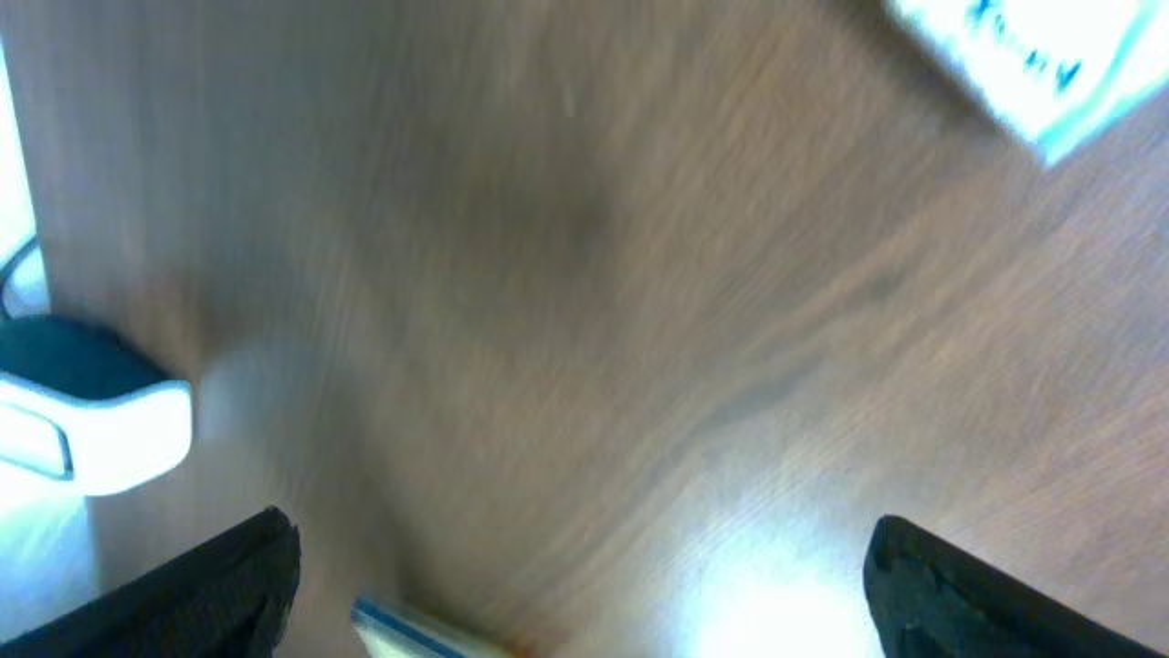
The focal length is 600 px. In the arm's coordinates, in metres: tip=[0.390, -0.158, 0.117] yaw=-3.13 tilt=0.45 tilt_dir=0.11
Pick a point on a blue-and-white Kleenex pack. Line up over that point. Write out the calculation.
Blue-and-white Kleenex pack: at (1056, 61)
Where the gripper would land: (743, 280)
Gap right in the image: about 0.059 m
Gap up in the image: about 0.069 m
Image right, in the arm's axes = (cos(yaw), sin(yaw)) = (cos(-3.13), sin(-3.13)) = (-1.000, -0.012)
Image up, in the arm's axes = (-sin(yaw), cos(yaw)) = (0.012, -1.000)
Move = gap right * image right + gap up * image up = 0.059 * (-1.000, -0.012) + 0.069 * (0.012, -1.000) = (-0.058, -0.070) m
Target = tip + move = (0.390, -0.158) + (-0.058, -0.070) = (0.332, -0.228) m
Distance to move = sqrt((-0.058)^2 + (-0.070)^2) = 0.091 m
Lined up to begin with (within 0.02 m)? 0.091 >= 0.02, so no
